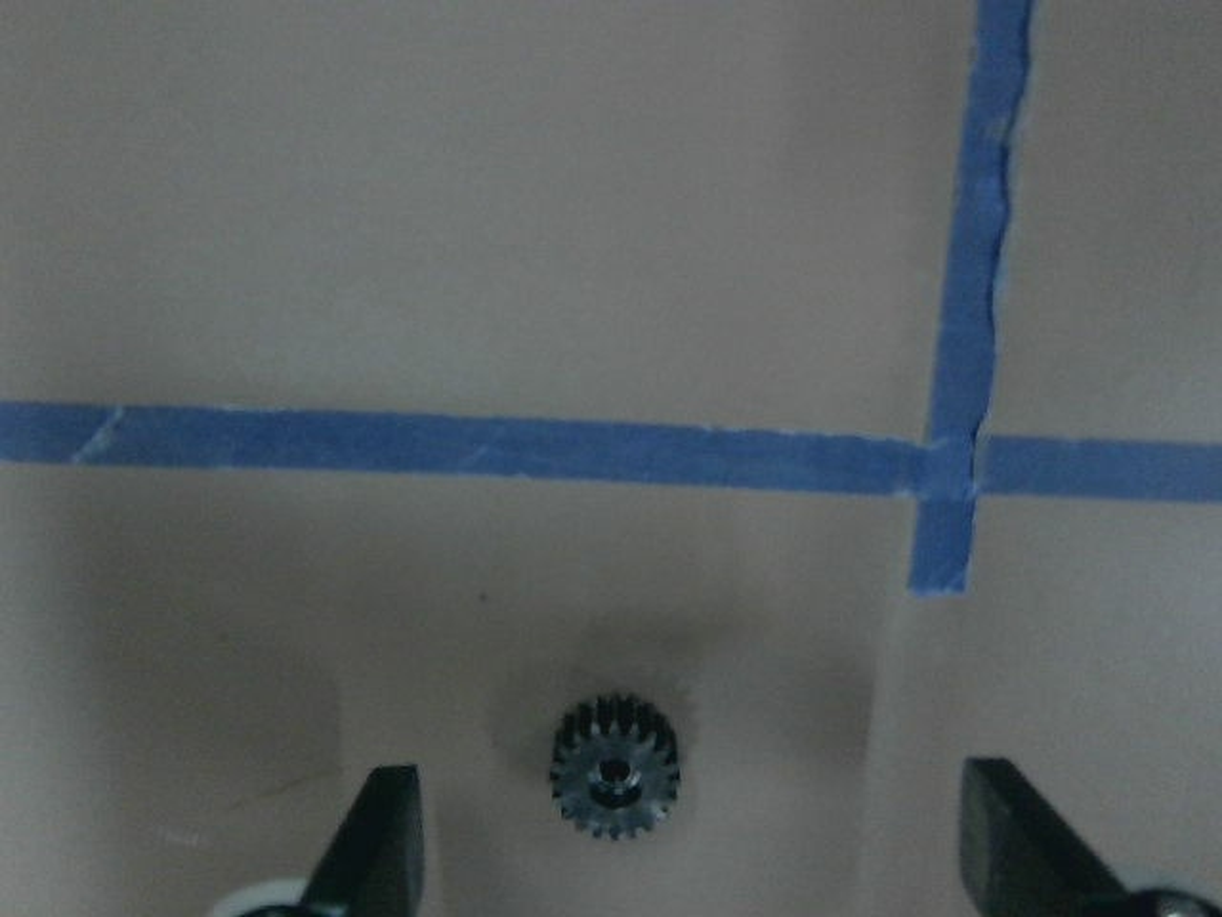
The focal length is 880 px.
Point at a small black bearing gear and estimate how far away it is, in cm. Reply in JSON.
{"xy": [617, 749], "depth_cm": 14.8}
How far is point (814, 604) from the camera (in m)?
0.151
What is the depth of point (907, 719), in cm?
15.5
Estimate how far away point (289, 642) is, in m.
0.151
